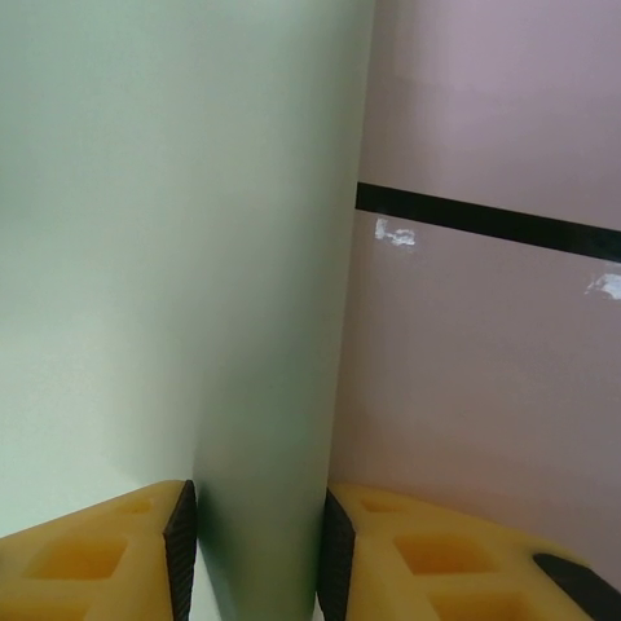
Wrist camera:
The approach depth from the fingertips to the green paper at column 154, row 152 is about 0.022 m.
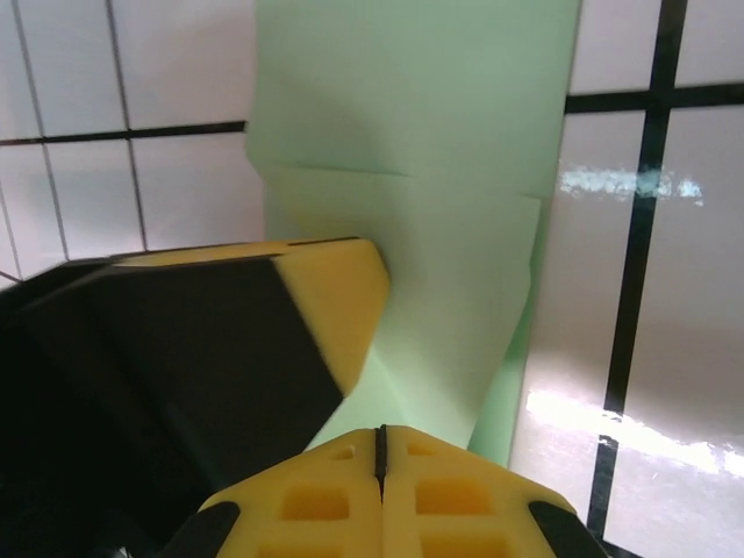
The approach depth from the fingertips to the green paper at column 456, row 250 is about 0.039 m.
